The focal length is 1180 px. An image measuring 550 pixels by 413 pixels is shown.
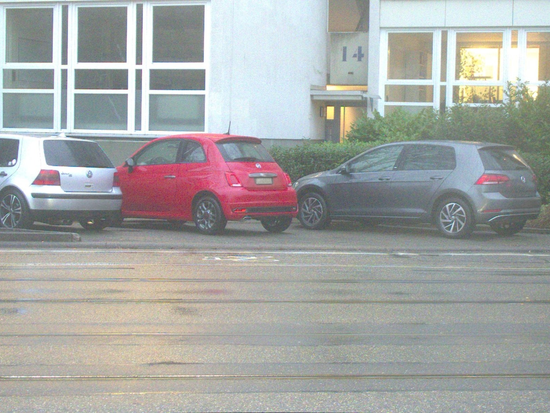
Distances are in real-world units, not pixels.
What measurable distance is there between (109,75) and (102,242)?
1602 cm

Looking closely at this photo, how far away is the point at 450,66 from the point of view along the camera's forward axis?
100ft

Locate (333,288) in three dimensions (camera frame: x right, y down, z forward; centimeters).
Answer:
(55, 77, 1116)

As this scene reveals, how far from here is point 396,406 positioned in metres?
6.60

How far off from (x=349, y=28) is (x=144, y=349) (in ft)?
96.2

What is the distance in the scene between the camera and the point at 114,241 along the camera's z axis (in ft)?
52.1

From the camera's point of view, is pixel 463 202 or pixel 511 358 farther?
pixel 463 202

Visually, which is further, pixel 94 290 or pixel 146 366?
pixel 94 290

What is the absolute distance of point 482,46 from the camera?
3024 centimetres

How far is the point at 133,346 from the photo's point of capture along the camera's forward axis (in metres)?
8.36

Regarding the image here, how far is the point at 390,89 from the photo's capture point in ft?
102

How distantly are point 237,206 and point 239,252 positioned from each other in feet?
6.38

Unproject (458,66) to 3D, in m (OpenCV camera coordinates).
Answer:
(4.71, -3.59, 30.38)

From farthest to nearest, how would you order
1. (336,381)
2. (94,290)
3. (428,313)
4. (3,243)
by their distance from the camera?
(3,243), (94,290), (428,313), (336,381)

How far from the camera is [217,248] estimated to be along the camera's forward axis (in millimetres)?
15389

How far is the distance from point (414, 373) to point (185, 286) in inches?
162

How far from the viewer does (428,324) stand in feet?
30.5

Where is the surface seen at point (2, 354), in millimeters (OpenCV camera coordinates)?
(-1817, 978, 7835)

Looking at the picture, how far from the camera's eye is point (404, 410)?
649cm

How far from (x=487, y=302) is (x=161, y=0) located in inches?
638

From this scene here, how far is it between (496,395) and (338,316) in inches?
108

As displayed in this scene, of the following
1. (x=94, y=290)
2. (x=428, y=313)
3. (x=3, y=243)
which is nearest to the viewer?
(x=428, y=313)

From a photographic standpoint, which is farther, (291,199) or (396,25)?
(396,25)
